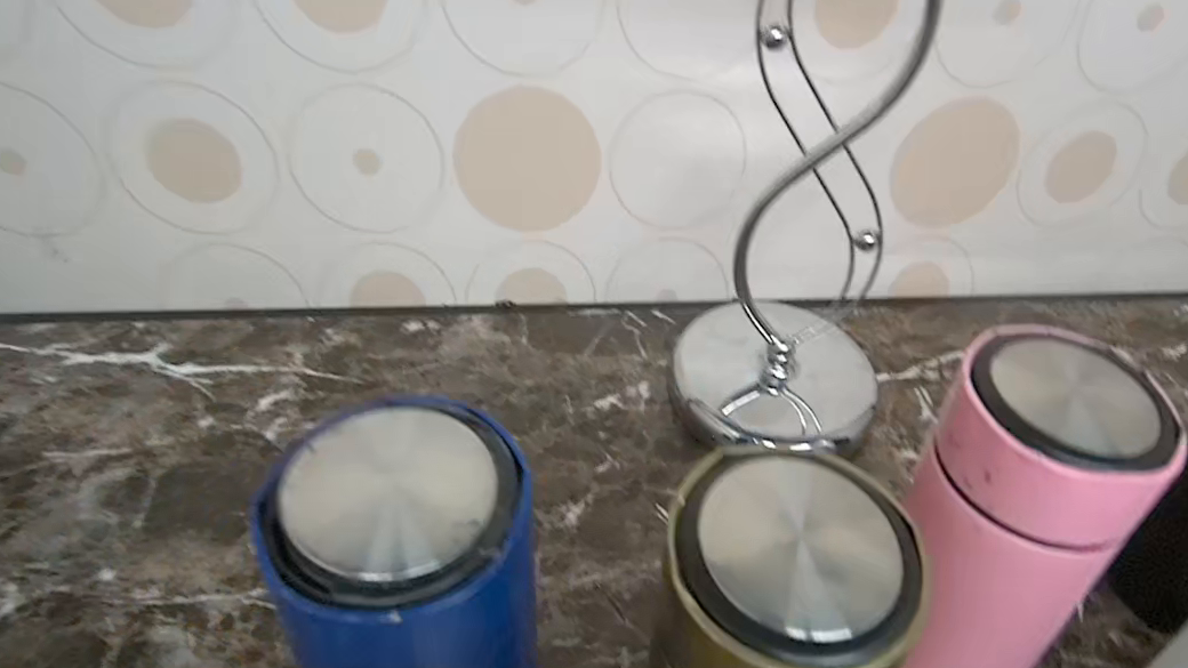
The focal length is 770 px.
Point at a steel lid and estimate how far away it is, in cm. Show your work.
Position in the image: (390, 493)
Endpoints: (274, 496), (504, 496)
Size in pixels = 504 - 274 = 230 px
Real size ≈ 5.1 cm
Distance from the camera = focal length · real size / size in pixels = 770 · 5.1 / 230 = 17.1 cm
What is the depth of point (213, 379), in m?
0.507
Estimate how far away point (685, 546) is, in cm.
17.8
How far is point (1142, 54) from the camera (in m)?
0.567
